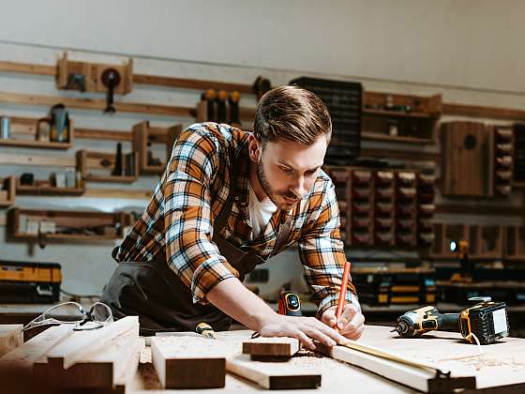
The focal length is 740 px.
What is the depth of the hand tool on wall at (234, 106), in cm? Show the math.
Edge pixels: (234, 91), (234, 125)
True span: about 28.5 cm
Apparent span = 125 - 91 = 34 px
Depth = focal length * true span / apparent span = 740 * 28.5 / 34 = 620.3 cm
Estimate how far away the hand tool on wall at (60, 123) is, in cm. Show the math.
Edge pixels: (59, 103), (60, 142)
True span: about 29.6 cm
Apparent span = sqrt((60 - 59)^2 + (142 - 103)^2) = 39 px
Depth = focal length * true span / apparent span = 740 * 29.6 / 39 = 561.6 cm
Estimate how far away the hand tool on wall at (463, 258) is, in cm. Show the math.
Edge pixels: (461, 239), (462, 282)
True span: about 36.1 cm
Apparent span = sqrt((462 - 461)^2 + (282 - 239)^2) = 43 px
Depth = focal length * true span / apparent span = 740 * 36.1 / 43 = 621.3 cm
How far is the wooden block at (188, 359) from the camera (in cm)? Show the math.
Edge pixels: (152, 362), (225, 362)
True span: about 11.9 cm
Apparent span = 225 - 152 = 73 px
Depth = focal length * true span / apparent span = 740 * 11.9 / 73 = 120.6 cm
